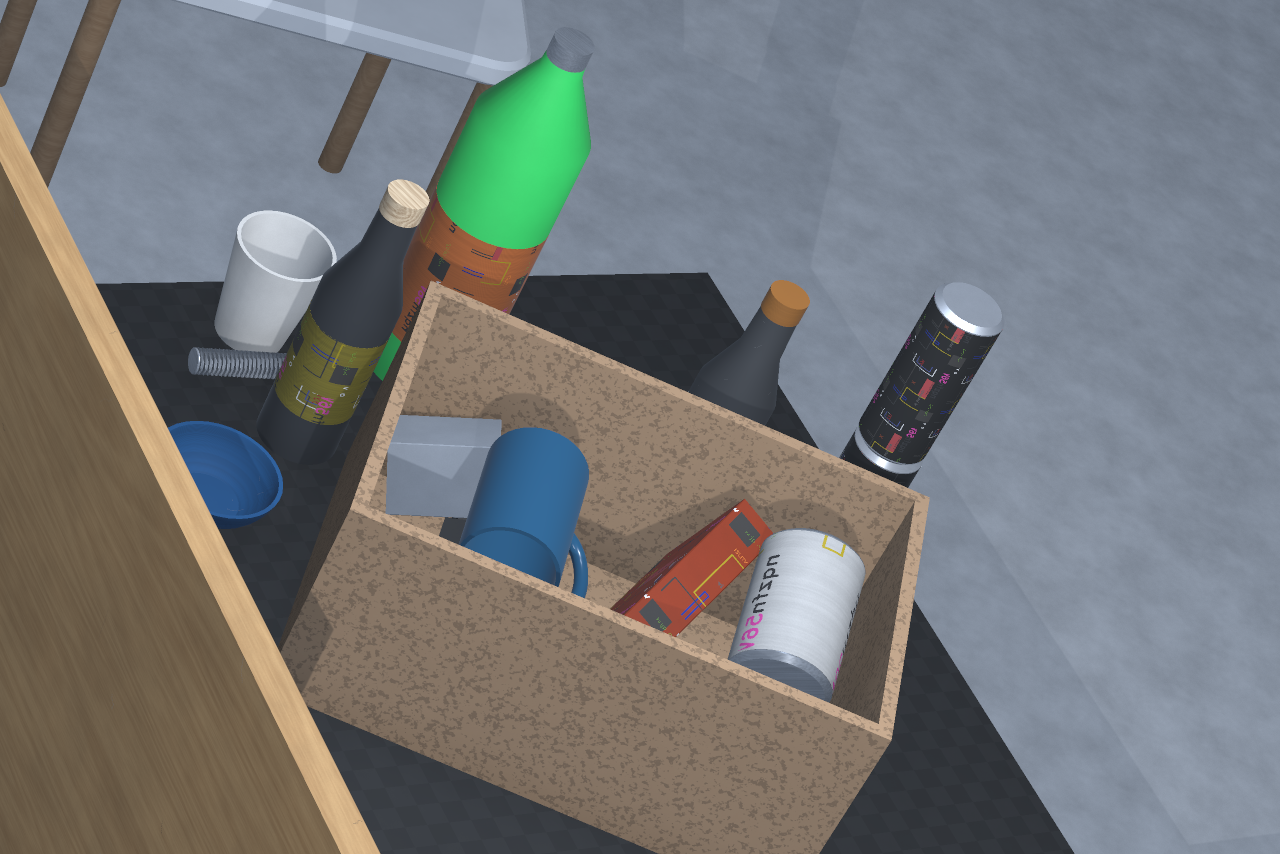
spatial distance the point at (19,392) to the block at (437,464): 64 cm
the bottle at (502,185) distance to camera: 271 cm
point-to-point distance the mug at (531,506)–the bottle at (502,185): 29 cm
